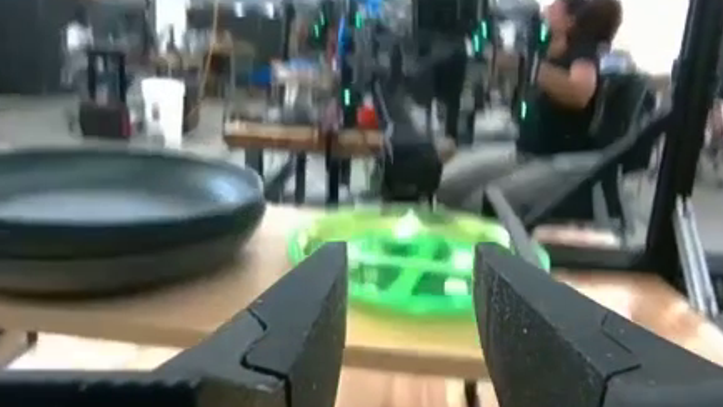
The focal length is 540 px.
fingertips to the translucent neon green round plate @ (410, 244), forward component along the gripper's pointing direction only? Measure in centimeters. Roughly 24 cm
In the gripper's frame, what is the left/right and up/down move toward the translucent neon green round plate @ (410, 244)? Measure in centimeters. Right 2 cm and down 12 cm
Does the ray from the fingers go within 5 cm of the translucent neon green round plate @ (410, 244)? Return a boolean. False
